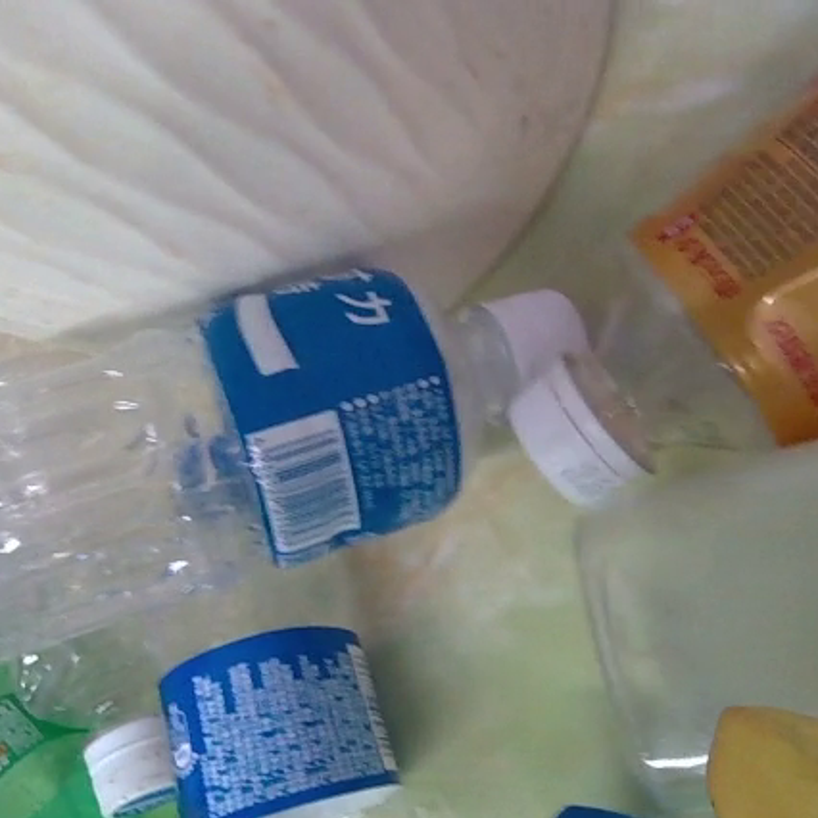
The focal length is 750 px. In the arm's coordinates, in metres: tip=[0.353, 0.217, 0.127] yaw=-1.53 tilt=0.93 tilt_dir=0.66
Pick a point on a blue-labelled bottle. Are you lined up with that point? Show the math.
Blue-labelled bottle: at (183, 463)
Where the gripper would land if it went straight down: (621, 711)
Offset right in the image: about -0.053 m
Offset up in the image: about 0.052 m
Image right, in the arm's axes = (cos(yaw), sin(yaw)) = (cos(-1.53), sin(-1.53)) = (0.041, -0.999)
Image up, in the arm's axes = (-sin(yaw), cos(yaw)) = (0.999, 0.041)
Move = offset right * image right + offset up * image up = -0.053 * (0.041, -0.999) + 0.052 * (0.999, 0.041) = (0.050, 0.055) m
Target = tip + move = (0.353, 0.217) + (0.050, 0.055) = (0.403, 0.272) m
Length of the move = sqrt(0.050^2 + 0.055^2) = 0.074 m
Lined up (within 0.02 m)? 0.074 >= 0.02, so no
